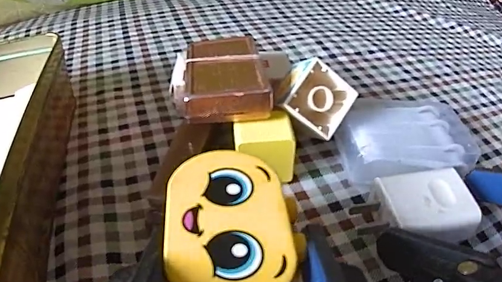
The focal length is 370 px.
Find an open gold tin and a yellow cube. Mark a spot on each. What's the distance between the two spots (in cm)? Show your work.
Open gold tin: pixel (31, 164), depth ≈ 14.8 cm
Yellow cube: pixel (267, 140), depth ≈ 17.3 cm
Offset in the image plane ≈ 10.7 cm
Depth offset = 17.3 − 14.8 = 2.5 cm
Distance = √(offset in the image plane² + depth offset²) = √(10.7² + 2.5²) = 11.0 cm
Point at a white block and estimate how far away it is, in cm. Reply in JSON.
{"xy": [318, 98], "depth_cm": 18.9}
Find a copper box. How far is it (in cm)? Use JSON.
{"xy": [224, 86], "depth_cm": 17.9}
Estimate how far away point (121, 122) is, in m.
0.230
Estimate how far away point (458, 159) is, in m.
0.175
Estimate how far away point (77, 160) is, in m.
0.201
